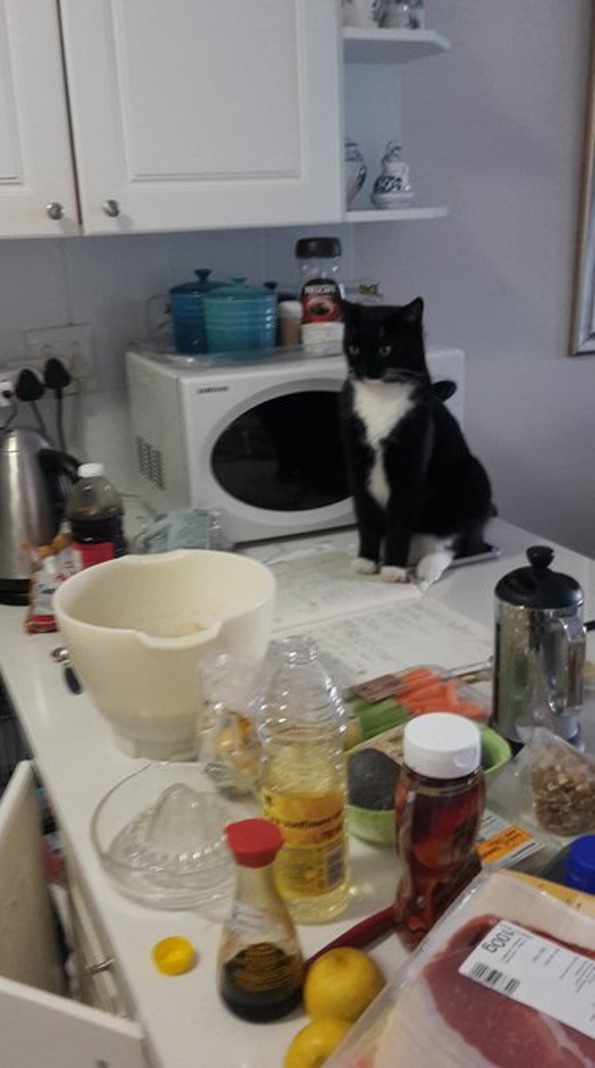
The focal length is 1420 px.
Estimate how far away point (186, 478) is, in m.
2.073
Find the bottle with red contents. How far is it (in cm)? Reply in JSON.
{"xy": [437, 819], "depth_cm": 119.2}
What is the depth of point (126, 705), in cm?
144.4
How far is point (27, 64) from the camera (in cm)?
187.2
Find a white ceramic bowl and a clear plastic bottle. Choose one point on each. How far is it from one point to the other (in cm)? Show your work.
White ceramic bowl: at (162, 638), depth ≈ 141.1 cm
Clear plastic bottle: at (305, 781), depth ≈ 128.1 cm
Gap across the image ≈ 18.5 cm
Depth gap = 141.1 - 128.1 = 13.0 cm
Distance = sqrt(gap across the image^2 + depth gap^2) = sqrt(18.5^2 + 13.0^2) = 22.6 cm
